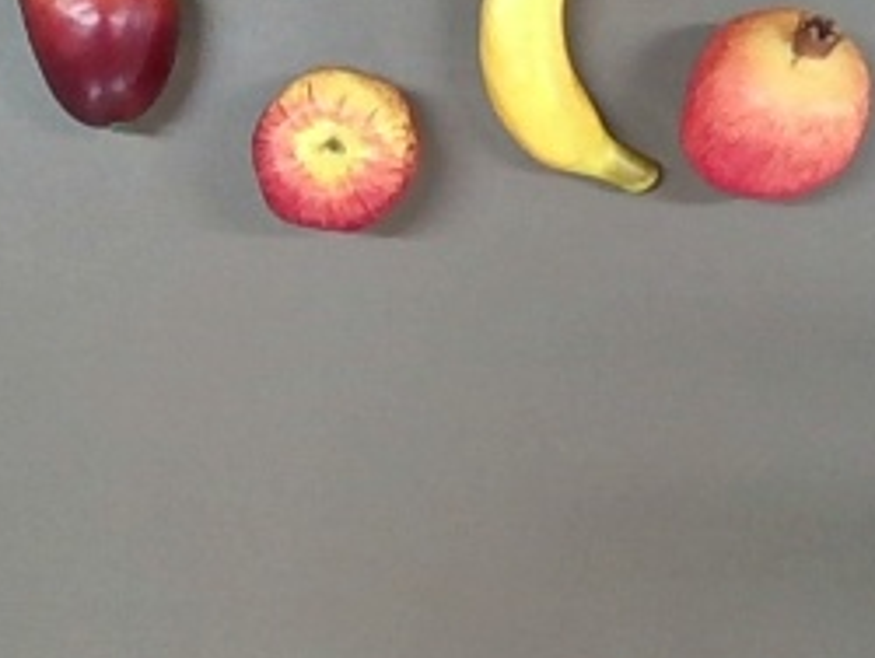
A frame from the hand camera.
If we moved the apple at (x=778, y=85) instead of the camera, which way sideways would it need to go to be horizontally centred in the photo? left
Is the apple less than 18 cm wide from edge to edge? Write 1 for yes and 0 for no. 1
